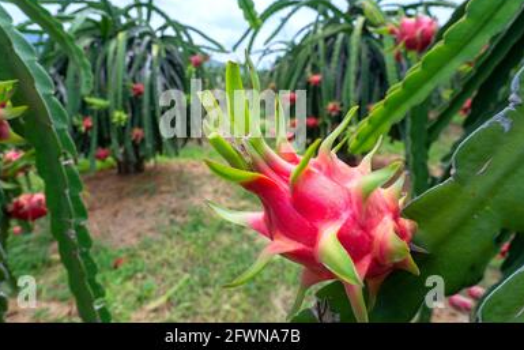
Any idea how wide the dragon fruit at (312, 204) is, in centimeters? Around 10.8 centimeters
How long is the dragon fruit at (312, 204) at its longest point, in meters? Around 0.160 meters
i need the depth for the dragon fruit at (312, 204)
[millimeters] Around 309 millimeters
